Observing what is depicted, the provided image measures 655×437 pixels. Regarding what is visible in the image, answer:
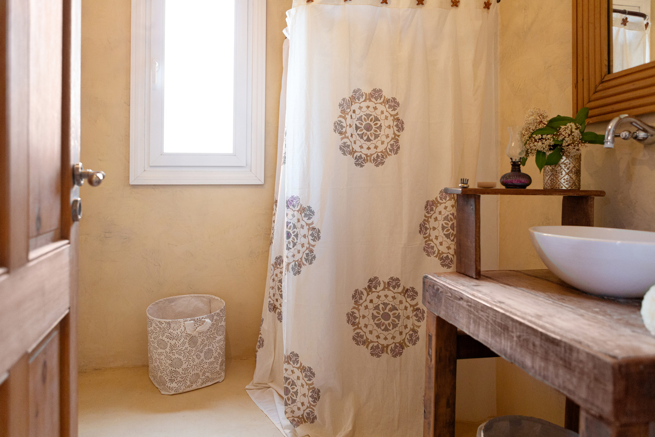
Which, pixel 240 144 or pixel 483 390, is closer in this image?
pixel 483 390

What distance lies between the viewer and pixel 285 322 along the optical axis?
147 centimetres

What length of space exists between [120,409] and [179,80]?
149 centimetres

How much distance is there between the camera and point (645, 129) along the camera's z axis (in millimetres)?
903

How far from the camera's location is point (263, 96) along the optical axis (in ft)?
6.27

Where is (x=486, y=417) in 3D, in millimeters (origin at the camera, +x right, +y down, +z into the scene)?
(627, 784, 1539)

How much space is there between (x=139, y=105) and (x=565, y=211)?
1795 millimetres

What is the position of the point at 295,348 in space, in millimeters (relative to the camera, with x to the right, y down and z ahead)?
(-117, 482, 1449)

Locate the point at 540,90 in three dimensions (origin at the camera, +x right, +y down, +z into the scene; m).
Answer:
(0.74, -0.44, 1.35)

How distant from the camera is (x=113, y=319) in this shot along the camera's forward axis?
191 cm

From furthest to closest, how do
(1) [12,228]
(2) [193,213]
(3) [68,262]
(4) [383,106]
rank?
(2) [193,213] → (4) [383,106] → (3) [68,262] → (1) [12,228]

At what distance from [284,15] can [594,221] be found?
1.62m

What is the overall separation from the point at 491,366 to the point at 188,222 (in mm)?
1495

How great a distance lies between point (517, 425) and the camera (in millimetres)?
966

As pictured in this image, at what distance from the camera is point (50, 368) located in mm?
706

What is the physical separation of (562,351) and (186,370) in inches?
61.3

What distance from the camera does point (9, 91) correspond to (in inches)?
20.9

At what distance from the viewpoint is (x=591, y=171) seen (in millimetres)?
1172

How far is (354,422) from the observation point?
4.70 feet

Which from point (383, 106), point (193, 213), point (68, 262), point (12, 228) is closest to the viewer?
point (12, 228)

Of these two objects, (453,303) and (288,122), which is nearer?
(453,303)

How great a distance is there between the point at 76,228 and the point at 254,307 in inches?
49.7

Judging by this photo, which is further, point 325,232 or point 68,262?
point 325,232
